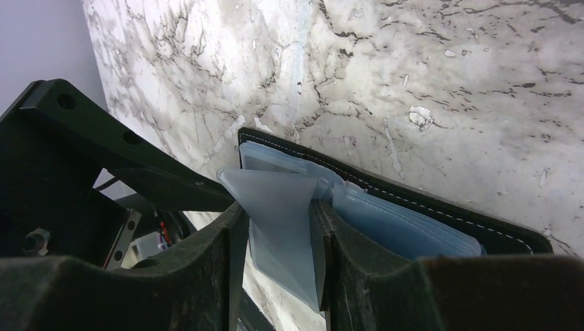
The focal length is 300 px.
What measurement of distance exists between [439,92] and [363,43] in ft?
0.110

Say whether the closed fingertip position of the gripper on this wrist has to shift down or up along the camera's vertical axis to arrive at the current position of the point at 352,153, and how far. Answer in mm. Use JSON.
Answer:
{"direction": "up", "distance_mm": 24}

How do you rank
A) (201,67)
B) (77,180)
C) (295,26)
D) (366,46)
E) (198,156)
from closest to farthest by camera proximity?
(366,46), (295,26), (77,180), (201,67), (198,156)

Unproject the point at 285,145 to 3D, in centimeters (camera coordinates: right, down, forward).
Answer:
(-0.5, -1.1, 15.8)

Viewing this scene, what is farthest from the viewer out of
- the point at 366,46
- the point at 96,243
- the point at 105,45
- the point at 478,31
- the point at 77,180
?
the point at 105,45

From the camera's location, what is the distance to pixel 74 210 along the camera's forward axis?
158 mm

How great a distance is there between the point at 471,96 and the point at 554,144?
24 mm

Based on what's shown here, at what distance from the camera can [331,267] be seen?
87 millimetres

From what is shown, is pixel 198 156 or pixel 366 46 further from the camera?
pixel 198 156

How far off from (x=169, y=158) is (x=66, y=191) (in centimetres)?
5.3

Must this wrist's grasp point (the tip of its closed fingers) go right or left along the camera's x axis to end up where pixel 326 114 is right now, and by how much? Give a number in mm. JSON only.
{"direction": "right", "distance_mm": 21}

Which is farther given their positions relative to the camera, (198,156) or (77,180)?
(198,156)

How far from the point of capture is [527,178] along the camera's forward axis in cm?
8.2

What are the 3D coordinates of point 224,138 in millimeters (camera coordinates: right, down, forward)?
(-51, -21, 218)

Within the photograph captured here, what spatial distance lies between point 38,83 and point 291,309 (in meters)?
0.203

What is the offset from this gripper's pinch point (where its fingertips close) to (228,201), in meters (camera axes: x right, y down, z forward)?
(-0.032, 0.002, 0.026)

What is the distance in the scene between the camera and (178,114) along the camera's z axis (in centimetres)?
27.7

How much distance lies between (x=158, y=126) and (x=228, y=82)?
0.610 feet

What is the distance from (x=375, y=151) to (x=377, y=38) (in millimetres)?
42

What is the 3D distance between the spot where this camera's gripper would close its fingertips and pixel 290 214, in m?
0.007

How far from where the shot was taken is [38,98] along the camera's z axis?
135 mm

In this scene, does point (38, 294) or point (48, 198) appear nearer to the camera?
point (38, 294)

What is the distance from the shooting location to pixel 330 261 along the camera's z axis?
8.8 cm

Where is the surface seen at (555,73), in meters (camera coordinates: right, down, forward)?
(0.063, -0.023, 0.072)

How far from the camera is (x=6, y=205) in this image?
129 mm

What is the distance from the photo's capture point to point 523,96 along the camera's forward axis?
0.078m

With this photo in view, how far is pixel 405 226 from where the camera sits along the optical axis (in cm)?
10.8
